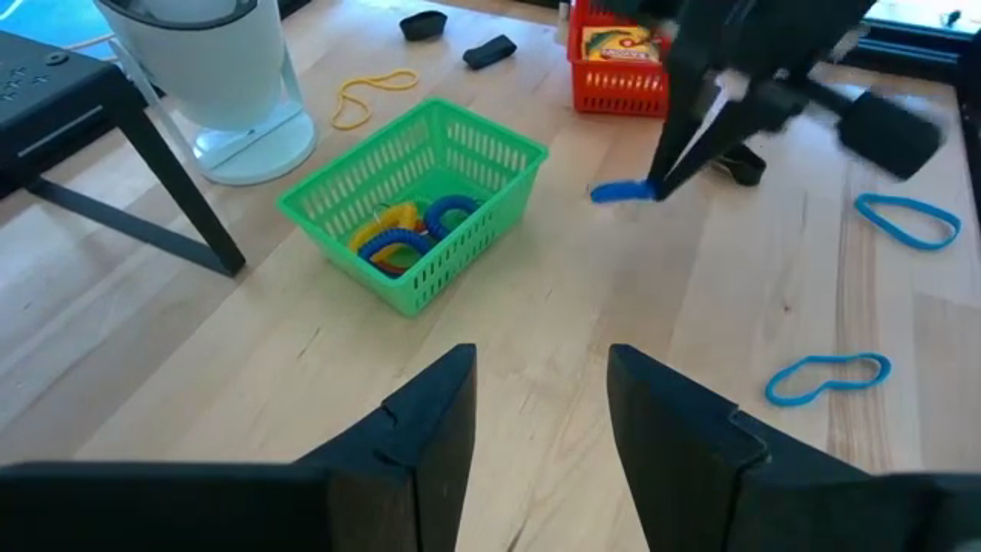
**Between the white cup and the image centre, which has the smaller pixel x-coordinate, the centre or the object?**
the object

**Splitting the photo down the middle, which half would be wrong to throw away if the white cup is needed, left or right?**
left

